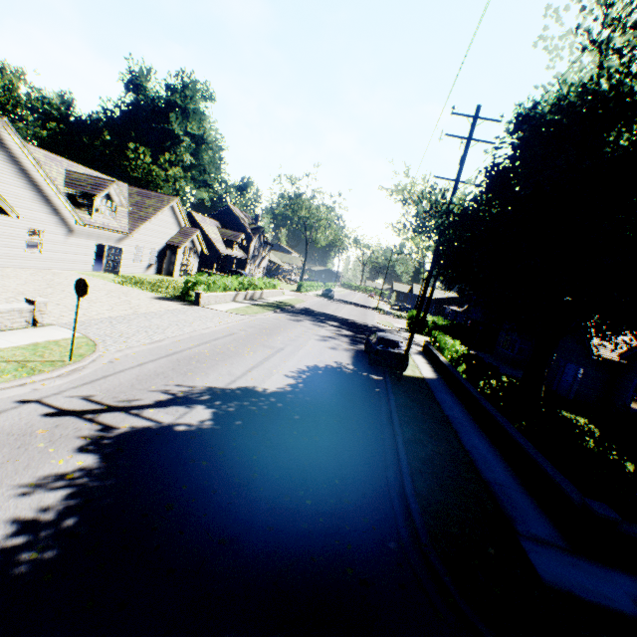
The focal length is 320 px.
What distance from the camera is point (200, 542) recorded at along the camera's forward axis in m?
4.48

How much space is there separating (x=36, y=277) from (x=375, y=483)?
21.3 metres

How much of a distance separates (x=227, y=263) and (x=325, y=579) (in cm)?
4819

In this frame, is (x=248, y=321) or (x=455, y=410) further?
(x=248, y=321)

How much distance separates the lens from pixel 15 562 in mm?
3682

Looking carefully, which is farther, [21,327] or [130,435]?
[21,327]

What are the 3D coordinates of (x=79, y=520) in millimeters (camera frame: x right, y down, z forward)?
(-3294, 2773, 4383)

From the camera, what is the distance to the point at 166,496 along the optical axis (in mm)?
5145

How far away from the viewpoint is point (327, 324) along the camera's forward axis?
26.6 meters

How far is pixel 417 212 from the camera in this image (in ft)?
41.1

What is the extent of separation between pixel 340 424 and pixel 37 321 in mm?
10593

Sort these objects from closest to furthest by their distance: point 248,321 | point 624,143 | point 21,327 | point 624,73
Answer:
point 624,73 → point 21,327 → point 624,143 → point 248,321

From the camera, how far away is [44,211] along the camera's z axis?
64.7 feet

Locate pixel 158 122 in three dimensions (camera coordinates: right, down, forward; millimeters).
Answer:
(-31457, -38513, 62719)

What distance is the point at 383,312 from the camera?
55.1 meters

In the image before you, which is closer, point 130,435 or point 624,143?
point 130,435

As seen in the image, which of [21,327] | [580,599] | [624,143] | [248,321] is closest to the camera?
[580,599]

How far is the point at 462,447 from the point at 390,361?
657 centimetres

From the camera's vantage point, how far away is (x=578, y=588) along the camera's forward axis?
17.2 feet

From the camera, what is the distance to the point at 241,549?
4.53 metres

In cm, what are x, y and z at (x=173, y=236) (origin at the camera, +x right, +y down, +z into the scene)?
(-1476, -837, 3247)

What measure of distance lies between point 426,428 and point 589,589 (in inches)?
201

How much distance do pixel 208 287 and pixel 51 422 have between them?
62.4 feet
